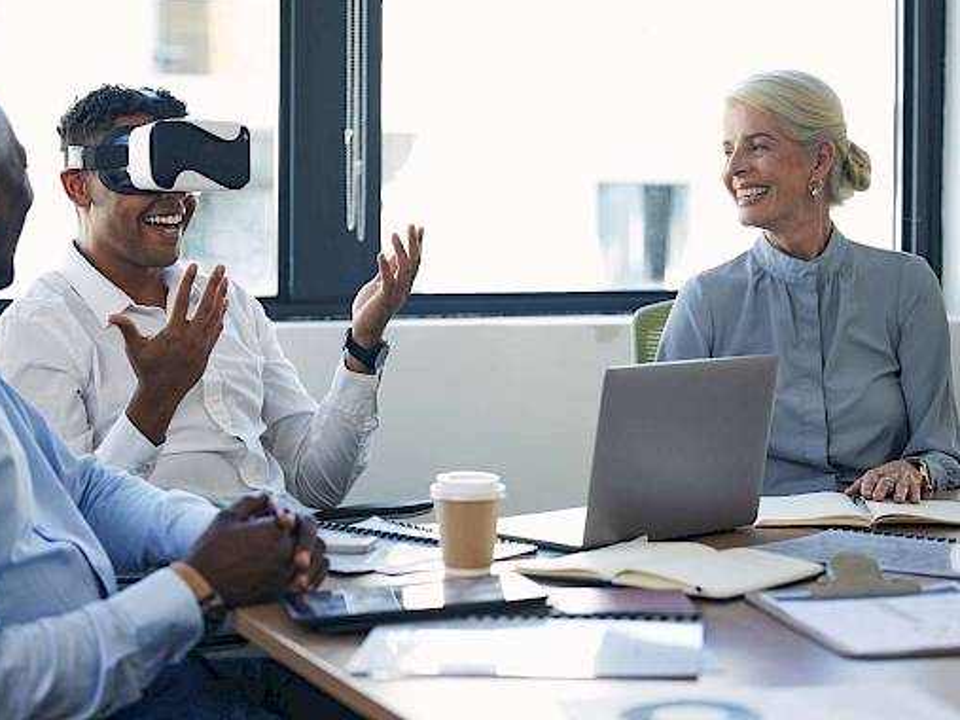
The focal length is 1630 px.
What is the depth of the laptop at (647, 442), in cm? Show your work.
Opposite edges: (499, 519), (760, 496)
Physical span: about 33.6 cm
Span in pixels = sqrt((760 - 499)^2 + (519 - 496)^2) = 262 px
Distance = focal length * physical span / span in pixels = 1630 * 33.6 / 262 = 209.0 cm
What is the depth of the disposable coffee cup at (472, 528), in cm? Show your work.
Opposite edges: (467, 470), (467, 574)
Physical span: about 12.3 cm
Span in pixels = 574 - 470 = 104 px
Distance = focal length * physical span / span in pixels = 1630 * 12.3 / 104 = 192.8 cm
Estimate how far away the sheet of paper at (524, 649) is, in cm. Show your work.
Opposite edges: (356, 649), (704, 647)
Physical span: about 33.9 cm
Span in pixels = sqrt((704 - 356)^2 + (649 - 647)^2) = 348 px
Distance = focal length * physical span / span in pixels = 1630 * 33.9 / 348 = 158.8 cm
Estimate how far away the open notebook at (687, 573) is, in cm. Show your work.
Opposite edges: (515, 567), (822, 571)
Physical span: about 35.9 cm
Span in pixels = sqrt((822 - 515)^2 + (571 - 567)^2) = 307 px
Distance = focal length * physical span / span in pixels = 1630 * 35.9 / 307 = 190.6 cm
